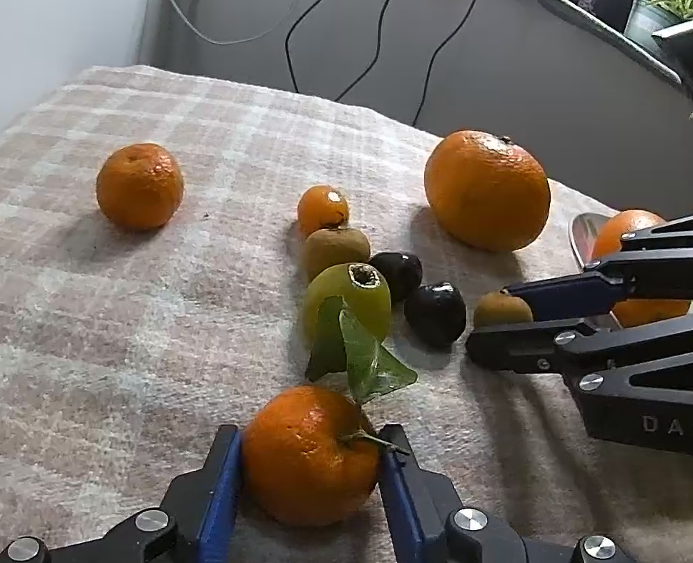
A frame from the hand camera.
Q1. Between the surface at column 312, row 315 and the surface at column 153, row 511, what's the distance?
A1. Approximately 9.1 centimeters.

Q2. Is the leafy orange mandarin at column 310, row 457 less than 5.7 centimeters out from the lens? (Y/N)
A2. N

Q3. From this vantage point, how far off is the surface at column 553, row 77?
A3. Estimated at 57.1 centimeters.

